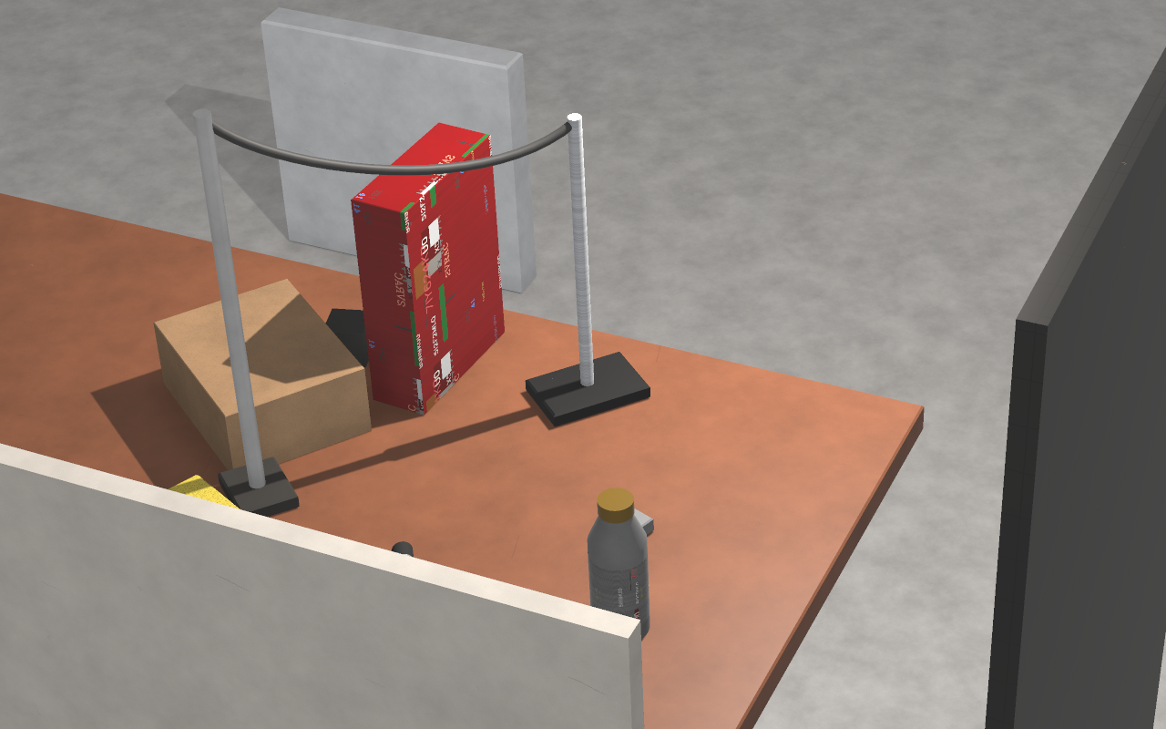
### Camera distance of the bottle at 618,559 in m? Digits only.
1.99

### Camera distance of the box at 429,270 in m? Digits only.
2.25

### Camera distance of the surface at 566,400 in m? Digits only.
2.30

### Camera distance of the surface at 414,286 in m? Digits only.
2.23

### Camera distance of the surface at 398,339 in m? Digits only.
2.27

